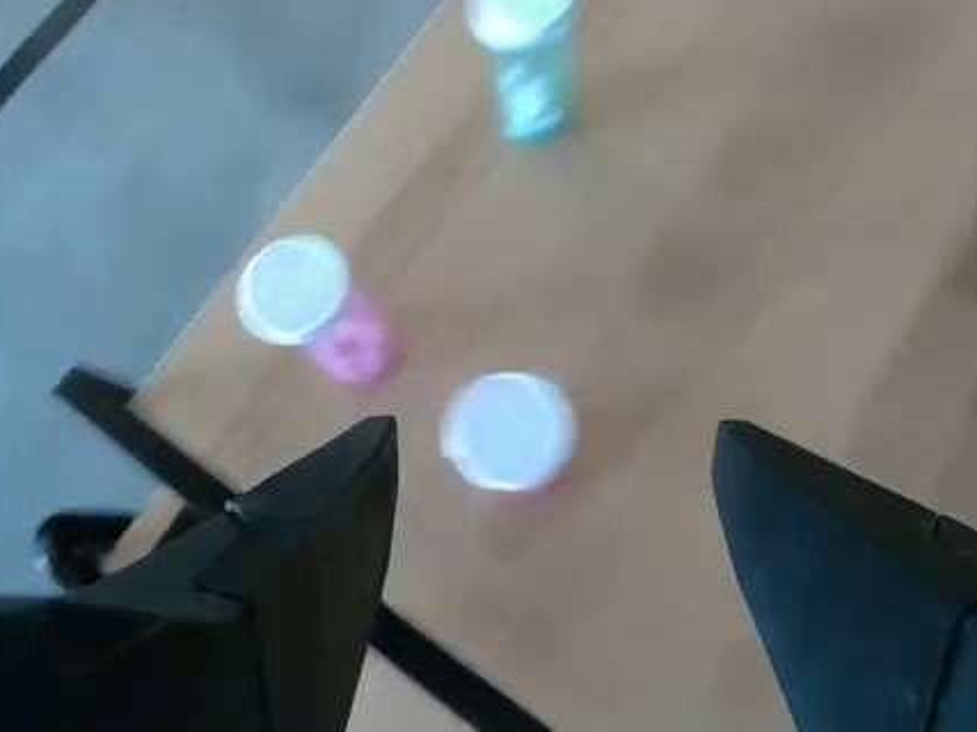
Input: Suppose the white cap seen at column 506, row 435 is to be moved into the pink bottle seen at column 303, row 307's column of the photo. Is the needed shift toward the right?
Output: no
Input: If this shot were printed on clear film and looked at from the front, would the pink bottle seen at column 303, row 307 appear on the right or left of the white cap seen at column 506, row 435?
Output: left
